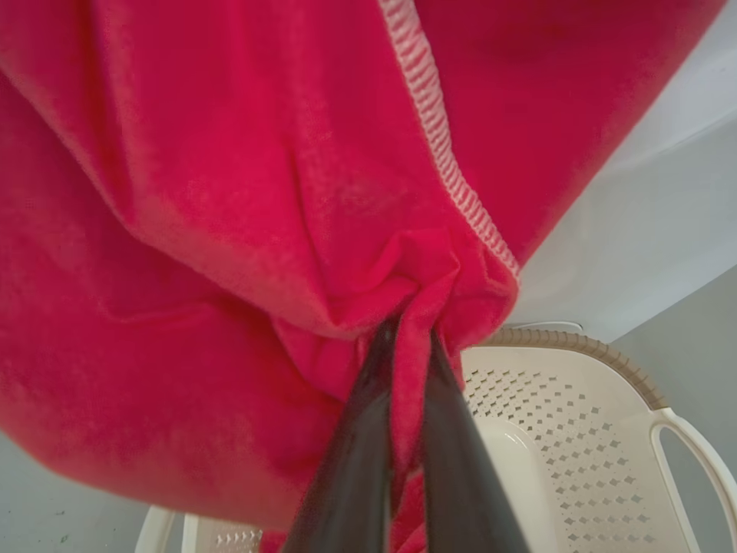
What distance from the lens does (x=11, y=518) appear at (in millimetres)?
275

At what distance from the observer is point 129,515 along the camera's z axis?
0.916ft

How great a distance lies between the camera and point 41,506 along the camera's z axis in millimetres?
280

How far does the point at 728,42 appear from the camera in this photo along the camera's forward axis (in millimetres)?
90

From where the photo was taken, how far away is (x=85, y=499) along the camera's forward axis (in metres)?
0.283

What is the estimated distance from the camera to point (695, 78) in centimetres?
9.6

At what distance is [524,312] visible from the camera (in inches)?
8.80
